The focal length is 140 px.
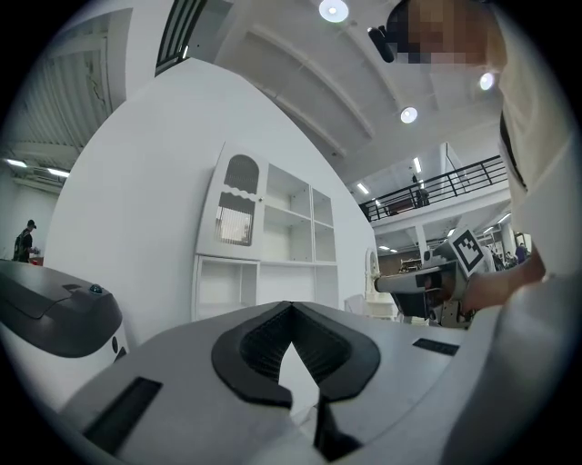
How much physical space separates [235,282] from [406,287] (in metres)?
0.856

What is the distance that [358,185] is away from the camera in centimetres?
532.3

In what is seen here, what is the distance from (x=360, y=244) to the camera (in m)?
2.085

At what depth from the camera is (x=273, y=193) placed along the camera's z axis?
1.146 metres

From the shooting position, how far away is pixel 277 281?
993 millimetres

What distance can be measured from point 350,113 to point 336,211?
482.7 cm

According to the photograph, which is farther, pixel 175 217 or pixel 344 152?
pixel 344 152

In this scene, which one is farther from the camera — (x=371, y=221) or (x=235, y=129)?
(x=371, y=221)

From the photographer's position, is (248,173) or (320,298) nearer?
(248,173)

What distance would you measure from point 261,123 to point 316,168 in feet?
2.973

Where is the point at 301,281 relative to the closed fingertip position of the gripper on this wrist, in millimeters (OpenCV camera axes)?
(77, 366, 1026)

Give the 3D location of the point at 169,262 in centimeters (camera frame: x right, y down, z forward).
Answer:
(-65.4, 15.9, 58.3)

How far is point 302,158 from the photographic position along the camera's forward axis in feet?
5.224

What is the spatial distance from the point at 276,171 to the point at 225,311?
0.928 meters

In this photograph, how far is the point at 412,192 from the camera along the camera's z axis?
3.762 m

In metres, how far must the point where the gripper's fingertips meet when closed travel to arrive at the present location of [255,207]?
0.665

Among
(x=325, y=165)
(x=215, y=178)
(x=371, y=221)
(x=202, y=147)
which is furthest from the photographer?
(x=371, y=221)

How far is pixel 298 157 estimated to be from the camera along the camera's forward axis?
1.544 meters

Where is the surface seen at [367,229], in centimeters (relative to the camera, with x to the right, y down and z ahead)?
(150.6, -6.3, 249.8)

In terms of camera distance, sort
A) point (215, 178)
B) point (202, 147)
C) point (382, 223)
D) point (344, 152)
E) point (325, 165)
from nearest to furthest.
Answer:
point (215, 178) < point (202, 147) < point (325, 165) < point (382, 223) < point (344, 152)

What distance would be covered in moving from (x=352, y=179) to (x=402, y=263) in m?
4.624

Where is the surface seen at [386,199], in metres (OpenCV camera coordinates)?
(3.770, -1.316, 4.700)

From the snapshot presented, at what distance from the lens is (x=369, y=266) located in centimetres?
206.3

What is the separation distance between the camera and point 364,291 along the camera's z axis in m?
1.866

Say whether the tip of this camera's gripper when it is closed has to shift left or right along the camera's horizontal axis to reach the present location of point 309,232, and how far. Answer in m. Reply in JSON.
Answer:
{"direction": "right", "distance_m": 0.124}

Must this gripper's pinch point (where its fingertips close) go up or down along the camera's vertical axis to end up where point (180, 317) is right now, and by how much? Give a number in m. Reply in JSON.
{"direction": "down", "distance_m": 0.403}

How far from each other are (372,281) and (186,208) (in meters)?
2.526
